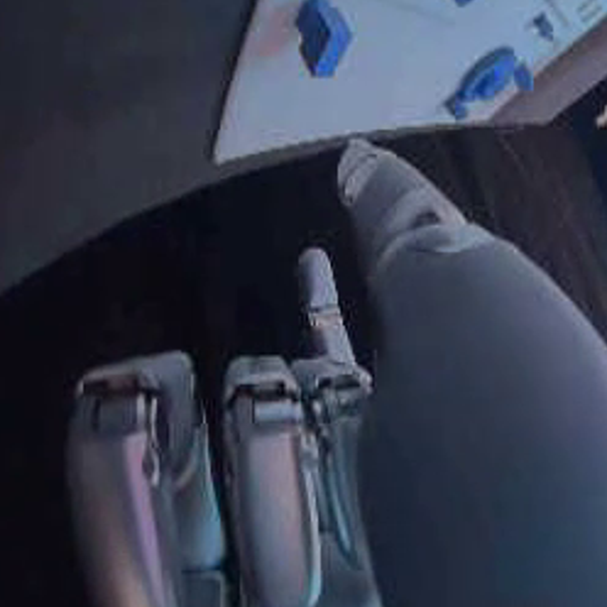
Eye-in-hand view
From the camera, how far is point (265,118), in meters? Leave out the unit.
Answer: 0.192
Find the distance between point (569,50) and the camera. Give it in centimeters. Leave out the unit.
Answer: 27.3
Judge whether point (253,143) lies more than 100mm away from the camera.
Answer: Yep.
